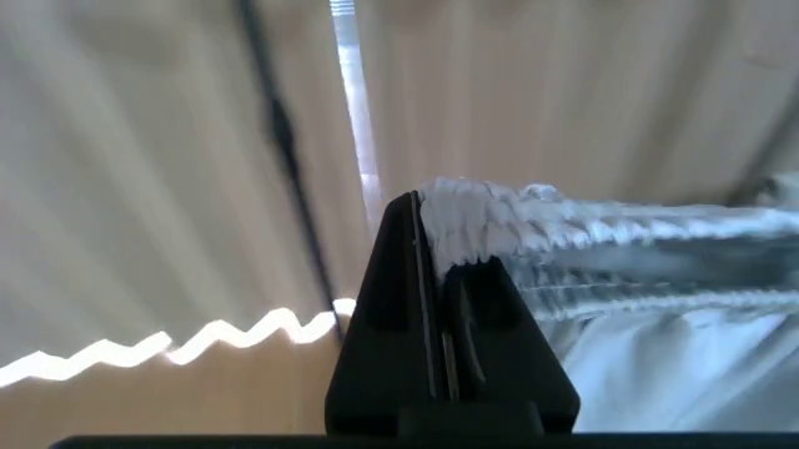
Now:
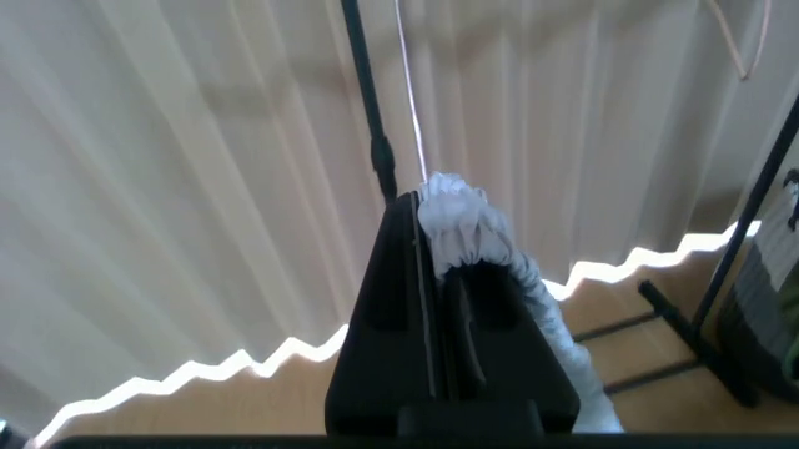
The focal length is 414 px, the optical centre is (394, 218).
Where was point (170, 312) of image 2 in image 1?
[63, 289]
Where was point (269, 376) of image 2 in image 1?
[184, 363]
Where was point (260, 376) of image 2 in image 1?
[174, 363]
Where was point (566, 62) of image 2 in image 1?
[533, 33]
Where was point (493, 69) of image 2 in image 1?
[446, 32]
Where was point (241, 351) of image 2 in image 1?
[160, 332]
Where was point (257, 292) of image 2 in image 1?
[170, 272]
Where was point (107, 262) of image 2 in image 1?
out of view
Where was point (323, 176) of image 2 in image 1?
[238, 146]
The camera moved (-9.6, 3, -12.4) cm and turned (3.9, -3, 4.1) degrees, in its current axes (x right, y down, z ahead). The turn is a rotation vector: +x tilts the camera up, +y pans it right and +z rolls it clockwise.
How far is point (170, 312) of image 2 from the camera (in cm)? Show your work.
Match in image 1: (63, 289)
Lens distortion: small
Without the rotation = (63, 289) rotated by (-3.9, 3, -4.1) degrees = (99, 337)
Disparity in x = 99 - 170 = -71 px
Pixels from centre = 99 - 394 = -295 px
Depth = (focal length · move right - pixels from centre · move ahead) / disparity = (414 · (-9.6) - (-295) · (-12.4)) / (-71) = (-3974.4 - 3658) / (-71) = -7632.4 / (-71) = 107.5 cm
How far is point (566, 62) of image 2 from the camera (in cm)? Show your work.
Match in image 1: (533, 33)
Lens distortion: small
Without the rotation = (533, 33) rotated by (-3.9, 3, -4.1) degrees = (541, 53)
Disparity in x = 541 - 566 = -25 px
Pixels from centre = 541 - 394 = 147 px
Depth = (focal length · move right - pixels from centre · move ahead) / disparity = (414 · (-9.6) - 147 · (-12.4)) / (-25) = (-3974.4 - (-1822.8)) / (-25) = -2151.6 / (-25) = 86.1 cm
